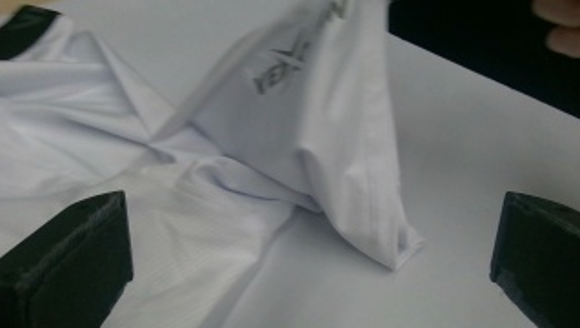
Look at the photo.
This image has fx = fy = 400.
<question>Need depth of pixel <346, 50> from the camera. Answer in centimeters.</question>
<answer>Around 18.7 centimeters.</answer>
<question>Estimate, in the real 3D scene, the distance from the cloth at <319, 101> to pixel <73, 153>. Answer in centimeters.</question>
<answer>14.6 centimeters or so.</answer>
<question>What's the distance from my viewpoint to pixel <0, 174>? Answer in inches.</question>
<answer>Maybe 8.0 inches.</answer>
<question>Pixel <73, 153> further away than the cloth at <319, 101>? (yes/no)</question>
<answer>Yes.</answer>
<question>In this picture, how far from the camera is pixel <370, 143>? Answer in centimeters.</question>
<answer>I'd estimate 19.4 centimeters.</answer>
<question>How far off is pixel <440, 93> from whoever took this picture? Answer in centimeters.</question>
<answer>It's 38.9 centimeters away.</answer>
